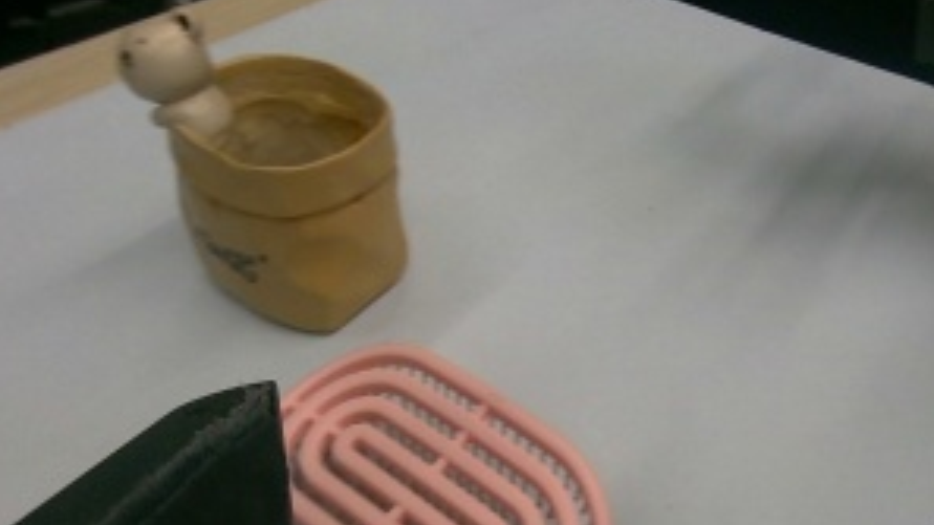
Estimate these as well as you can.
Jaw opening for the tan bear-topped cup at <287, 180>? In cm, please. 7.3 cm
